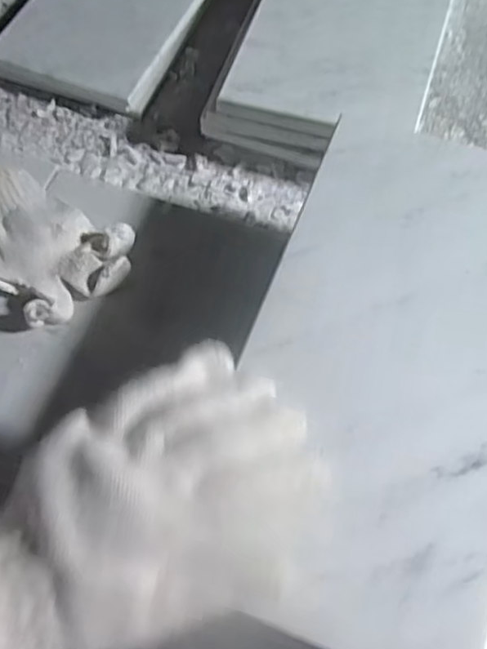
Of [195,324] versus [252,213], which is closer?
[195,324]

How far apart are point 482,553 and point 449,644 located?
44mm

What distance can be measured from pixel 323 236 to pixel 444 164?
0.094 metres

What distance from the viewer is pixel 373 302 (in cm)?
36.6

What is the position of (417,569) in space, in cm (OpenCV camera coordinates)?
(8.1, 11.4, 30.6)

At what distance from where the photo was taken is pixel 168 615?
0.259 metres

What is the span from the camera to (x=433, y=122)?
584 millimetres

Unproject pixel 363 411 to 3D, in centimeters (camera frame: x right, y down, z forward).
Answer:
(6.1, 4.5, 33.6)

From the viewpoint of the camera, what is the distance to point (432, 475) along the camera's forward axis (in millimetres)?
322

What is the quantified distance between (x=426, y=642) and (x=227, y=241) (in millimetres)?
312

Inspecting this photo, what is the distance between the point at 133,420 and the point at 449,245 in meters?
0.212

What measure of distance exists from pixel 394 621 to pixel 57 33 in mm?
561

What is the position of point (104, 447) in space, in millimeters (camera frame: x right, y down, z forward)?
(-60, 54, 277)

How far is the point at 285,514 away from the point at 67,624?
0.099 metres

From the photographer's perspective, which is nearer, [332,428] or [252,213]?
[332,428]

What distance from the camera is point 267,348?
0.349 m

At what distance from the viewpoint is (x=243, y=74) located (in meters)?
0.514

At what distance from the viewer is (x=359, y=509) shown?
0.318 meters

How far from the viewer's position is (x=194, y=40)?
631 millimetres

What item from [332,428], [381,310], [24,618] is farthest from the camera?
[381,310]

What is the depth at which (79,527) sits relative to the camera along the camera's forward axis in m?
0.252

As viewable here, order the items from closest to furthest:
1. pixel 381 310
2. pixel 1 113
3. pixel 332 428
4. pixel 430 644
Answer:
pixel 430 644 → pixel 332 428 → pixel 381 310 → pixel 1 113

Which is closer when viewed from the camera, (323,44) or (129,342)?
(129,342)
